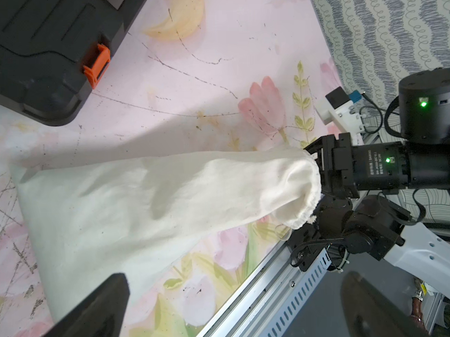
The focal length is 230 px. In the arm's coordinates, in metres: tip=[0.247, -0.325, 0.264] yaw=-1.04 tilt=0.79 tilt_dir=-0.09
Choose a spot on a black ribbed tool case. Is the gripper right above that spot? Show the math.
Black ribbed tool case: pixel (15, 26)
Spot straight below the gripper: (160, 234)
Error right in the picture ≈ -0.123 m
Error up in the picture ≈ 0.168 m
Picture right, in the arm's axes = (cos(yaw), sin(yaw)) = (cos(-1.04), sin(-1.04)) = (0.506, -0.862)
Picture up, in the arm's axes = (-sin(yaw), cos(yaw)) = (0.862, 0.506)
Move = error right × picture right + error up × picture up = -0.123 × (0.506, -0.862) + 0.168 × (0.862, 0.506) = (0.083, 0.191) m
Goal = tip + move = (0.247, -0.325) + (0.083, 0.191) = (0.330, -0.134) m
Distance to move = √(0.083² + 0.191²) = 0.208 m
Lined up (within 0.02 m)? 0.208 ≥ 0.02, so no
